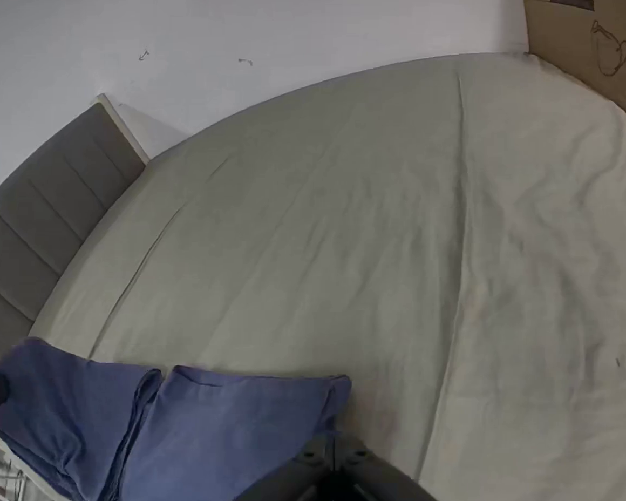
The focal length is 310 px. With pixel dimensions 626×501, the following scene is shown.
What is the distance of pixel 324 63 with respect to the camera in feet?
3.00

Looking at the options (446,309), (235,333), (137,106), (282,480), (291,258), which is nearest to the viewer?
(282,480)

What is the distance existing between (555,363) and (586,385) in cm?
2.9

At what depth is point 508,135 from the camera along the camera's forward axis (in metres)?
0.36

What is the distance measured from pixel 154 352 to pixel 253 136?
56.8cm

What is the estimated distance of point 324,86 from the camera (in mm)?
868

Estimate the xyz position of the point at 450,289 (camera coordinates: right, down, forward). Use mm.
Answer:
(110, 28, 228)

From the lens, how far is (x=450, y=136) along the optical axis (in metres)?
0.40

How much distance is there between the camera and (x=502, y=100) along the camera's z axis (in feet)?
1.49

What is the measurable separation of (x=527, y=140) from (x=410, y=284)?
299 mm

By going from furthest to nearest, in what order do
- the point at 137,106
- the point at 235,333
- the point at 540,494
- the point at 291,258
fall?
the point at 137,106 > the point at 291,258 > the point at 235,333 > the point at 540,494

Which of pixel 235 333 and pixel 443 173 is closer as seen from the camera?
pixel 235 333

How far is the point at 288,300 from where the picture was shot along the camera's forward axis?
11.12 inches

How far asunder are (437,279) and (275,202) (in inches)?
10.20

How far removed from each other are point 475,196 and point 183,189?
22.94 inches

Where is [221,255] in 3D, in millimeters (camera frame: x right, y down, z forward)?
(-117, 3, 386)

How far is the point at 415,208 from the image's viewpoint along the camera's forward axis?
0.31m

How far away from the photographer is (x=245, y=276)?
1.100 feet

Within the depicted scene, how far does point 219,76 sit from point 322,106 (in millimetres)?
531

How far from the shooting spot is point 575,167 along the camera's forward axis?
0.911 feet

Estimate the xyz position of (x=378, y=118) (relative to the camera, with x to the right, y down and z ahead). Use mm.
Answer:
(114, -244, 527)

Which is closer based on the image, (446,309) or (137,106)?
(446,309)

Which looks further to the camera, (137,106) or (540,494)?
(137,106)
